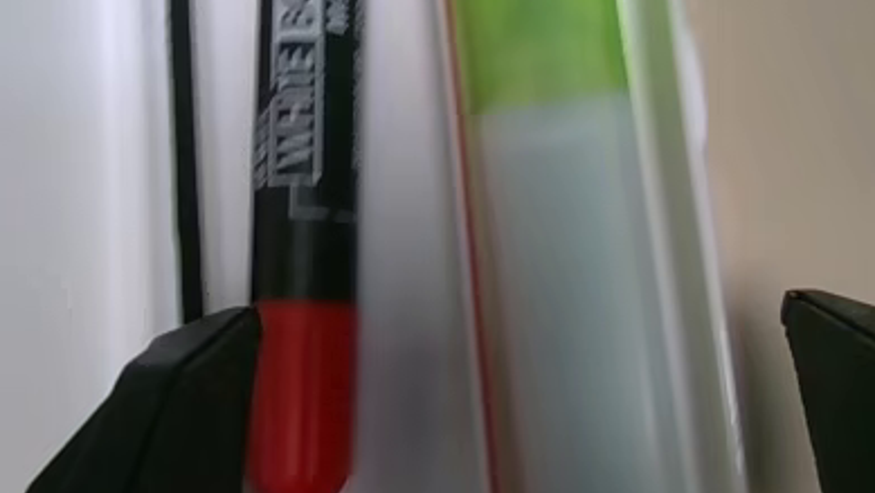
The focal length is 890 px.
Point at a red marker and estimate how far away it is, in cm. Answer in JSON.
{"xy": [307, 205], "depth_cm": 14.1}
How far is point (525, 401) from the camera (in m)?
0.140
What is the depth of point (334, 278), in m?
0.141
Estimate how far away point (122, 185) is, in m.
0.145
